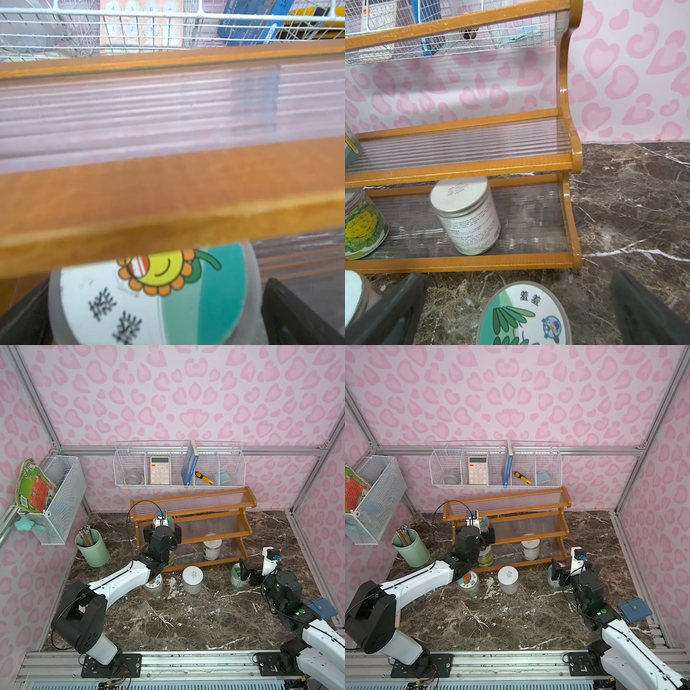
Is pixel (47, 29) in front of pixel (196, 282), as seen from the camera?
No
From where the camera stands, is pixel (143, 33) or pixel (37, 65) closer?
Pixel (37, 65)
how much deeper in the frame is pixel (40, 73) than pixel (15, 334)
About 3.6 cm
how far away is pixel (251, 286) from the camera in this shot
About 7.8 cm
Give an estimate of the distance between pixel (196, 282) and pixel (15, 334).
About 6.1 cm
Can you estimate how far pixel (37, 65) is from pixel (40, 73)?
About 0.6 cm
